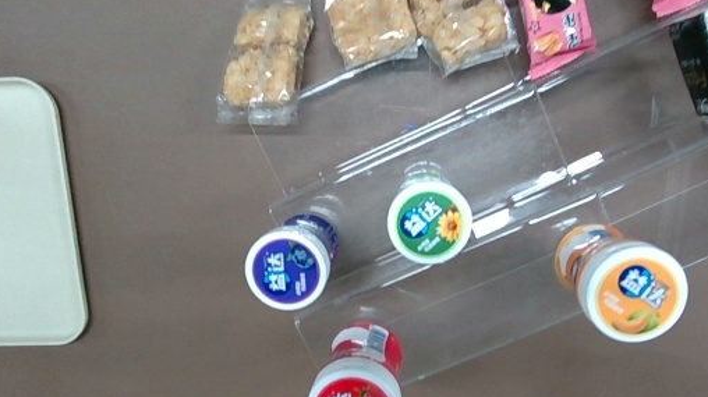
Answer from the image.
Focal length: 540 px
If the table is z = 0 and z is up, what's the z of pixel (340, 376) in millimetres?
around 230 mm
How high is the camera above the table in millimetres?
around 515 mm
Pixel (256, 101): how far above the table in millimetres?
around 50 mm
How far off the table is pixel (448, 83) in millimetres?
around 0 mm
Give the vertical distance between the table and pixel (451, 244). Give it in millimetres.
around 170 mm
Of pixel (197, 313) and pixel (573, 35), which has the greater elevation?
pixel (573, 35)
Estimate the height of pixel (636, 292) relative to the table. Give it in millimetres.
around 233 mm
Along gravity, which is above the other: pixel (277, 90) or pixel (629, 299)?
pixel (629, 299)
